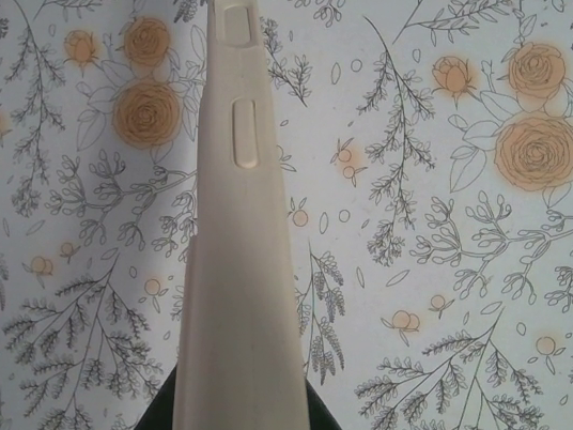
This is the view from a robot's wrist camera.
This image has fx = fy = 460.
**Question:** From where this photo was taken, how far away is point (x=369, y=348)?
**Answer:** Its depth is about 9.8 inches.

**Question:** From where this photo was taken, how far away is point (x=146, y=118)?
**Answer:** Its depth is about 9.9 inches.

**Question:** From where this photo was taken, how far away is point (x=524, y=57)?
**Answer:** Its depth is about 9.7 inches.

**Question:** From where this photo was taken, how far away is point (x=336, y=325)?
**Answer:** Its depth is about 9.8 inches.

